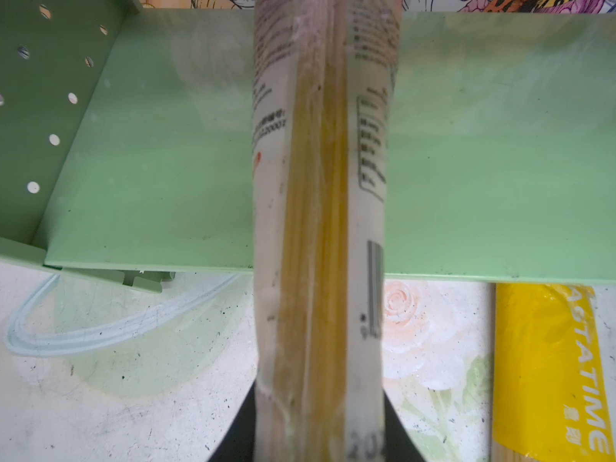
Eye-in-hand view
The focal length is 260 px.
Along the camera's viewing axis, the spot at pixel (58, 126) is 0.161 metres out.
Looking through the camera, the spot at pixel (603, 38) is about 0.179 metres away.
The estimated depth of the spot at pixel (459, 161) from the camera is 0.153 metres.
